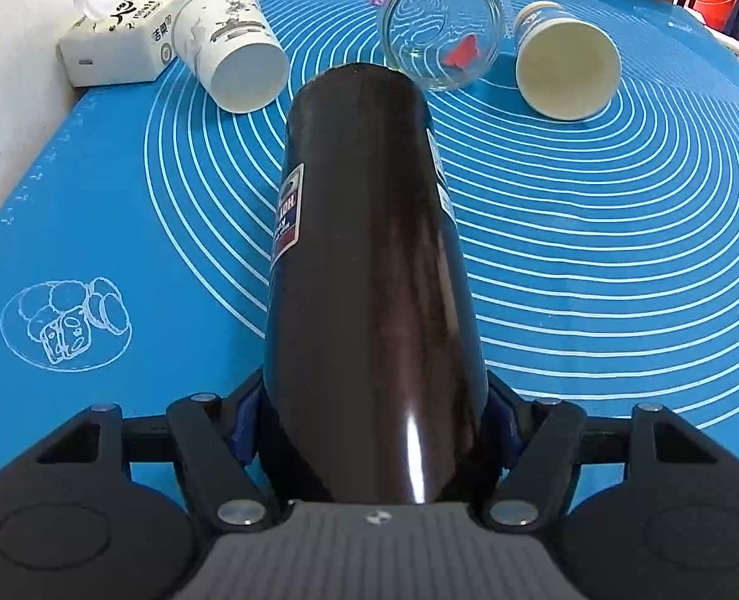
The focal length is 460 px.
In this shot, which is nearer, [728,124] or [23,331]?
[23,331]

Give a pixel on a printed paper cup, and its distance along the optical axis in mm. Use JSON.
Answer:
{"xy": [231, 43], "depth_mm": 225}

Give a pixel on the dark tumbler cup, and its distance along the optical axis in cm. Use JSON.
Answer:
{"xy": [367, 260], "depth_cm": 11.8}

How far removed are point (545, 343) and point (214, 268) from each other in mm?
148

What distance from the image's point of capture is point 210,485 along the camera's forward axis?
6.9 cm

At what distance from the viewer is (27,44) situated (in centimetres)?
22.8

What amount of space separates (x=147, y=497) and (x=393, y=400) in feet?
0.180

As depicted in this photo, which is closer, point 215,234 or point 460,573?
point 460,573

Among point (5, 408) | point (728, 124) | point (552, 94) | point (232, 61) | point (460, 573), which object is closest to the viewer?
point (460, 573)

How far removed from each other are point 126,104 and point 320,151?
22.9 centimetres

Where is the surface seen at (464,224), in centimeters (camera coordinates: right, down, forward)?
(4.5, -3.6, 21.6)

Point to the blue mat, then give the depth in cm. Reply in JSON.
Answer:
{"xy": [658, 260], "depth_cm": 20.6}

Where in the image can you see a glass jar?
(442, 27)

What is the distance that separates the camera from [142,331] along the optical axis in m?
0.182

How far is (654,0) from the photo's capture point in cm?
47.3

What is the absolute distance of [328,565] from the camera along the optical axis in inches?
2.06

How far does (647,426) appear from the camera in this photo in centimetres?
8.1

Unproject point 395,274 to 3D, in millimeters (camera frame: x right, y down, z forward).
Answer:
(7, -6, 116)

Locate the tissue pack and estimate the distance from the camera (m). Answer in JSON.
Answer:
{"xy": [126, 30], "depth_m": 0.256}

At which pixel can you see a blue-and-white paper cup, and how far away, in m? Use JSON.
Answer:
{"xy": [563, 61], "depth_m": 0.239}

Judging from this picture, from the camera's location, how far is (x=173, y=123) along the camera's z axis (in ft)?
0.868

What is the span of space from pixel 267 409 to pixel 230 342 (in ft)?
0.260

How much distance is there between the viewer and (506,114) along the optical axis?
0.885 ft
